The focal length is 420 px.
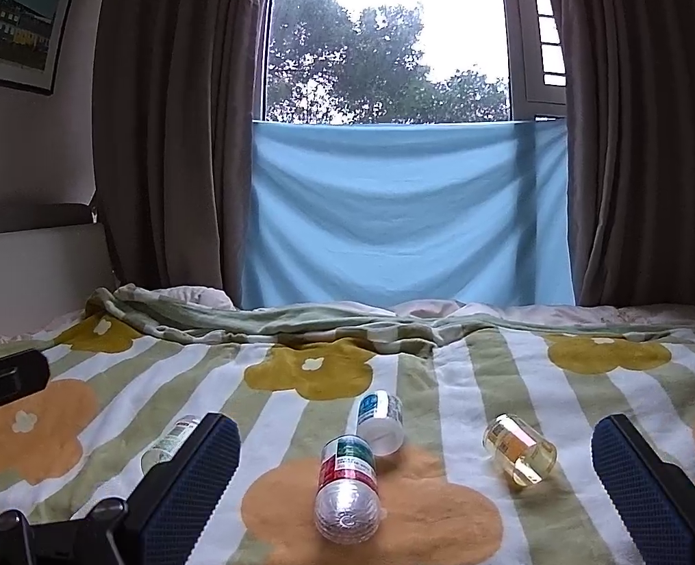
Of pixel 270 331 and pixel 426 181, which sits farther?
pixel 426 181

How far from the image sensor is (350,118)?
1.322 metres

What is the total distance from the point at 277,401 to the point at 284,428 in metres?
0.079

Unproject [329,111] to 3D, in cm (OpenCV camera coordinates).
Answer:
(-7.5, -56.6, 132.8)

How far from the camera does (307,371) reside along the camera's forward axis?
756 millimetres

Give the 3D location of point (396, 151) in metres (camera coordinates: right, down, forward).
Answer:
(0.147, -0.415, 1.281)

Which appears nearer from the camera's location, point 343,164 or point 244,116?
point 244,116

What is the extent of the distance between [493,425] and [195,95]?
3.834ft

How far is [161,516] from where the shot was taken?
0.237 ft

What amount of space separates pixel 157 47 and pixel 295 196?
71.1 centimetres

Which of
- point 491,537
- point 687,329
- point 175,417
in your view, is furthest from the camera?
point 687,329

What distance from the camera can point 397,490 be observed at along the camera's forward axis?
422mm

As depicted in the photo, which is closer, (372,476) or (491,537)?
(491,537)

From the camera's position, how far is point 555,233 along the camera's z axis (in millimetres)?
1228

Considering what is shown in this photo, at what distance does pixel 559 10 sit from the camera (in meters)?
1.005

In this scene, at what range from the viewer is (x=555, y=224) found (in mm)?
1225

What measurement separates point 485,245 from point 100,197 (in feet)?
4.246

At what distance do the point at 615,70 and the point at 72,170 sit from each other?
1761 mm

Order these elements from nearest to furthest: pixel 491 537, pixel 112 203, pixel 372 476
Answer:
pixel 491 537
pixel 372 476
pixel 112 203

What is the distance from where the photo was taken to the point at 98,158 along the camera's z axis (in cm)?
121.5

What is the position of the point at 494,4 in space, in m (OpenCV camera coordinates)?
(0.471, -0.990, 1.181)

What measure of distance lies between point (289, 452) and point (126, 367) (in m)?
0.411

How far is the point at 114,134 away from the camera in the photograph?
1197 mm
